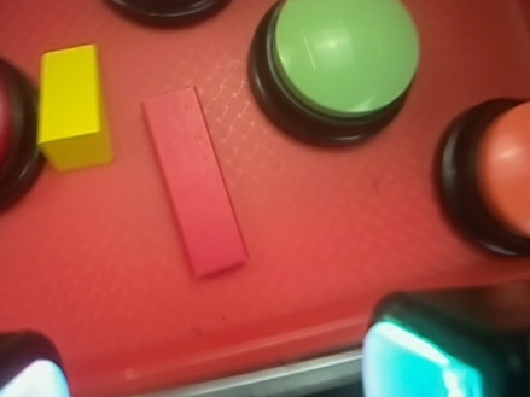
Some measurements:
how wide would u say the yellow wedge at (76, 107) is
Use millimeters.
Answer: Just about 32 millimeters.
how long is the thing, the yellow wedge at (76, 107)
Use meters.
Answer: My estimate is 0.064 meters.
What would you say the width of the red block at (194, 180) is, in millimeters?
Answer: I'd estimate 28 millimeters.
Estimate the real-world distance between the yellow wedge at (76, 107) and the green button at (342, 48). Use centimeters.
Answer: Looks like 13.3 centimeters.
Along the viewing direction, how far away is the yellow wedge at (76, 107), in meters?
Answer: The depth is 0.196 meters.
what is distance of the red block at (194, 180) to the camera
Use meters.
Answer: About 0.201 meters.
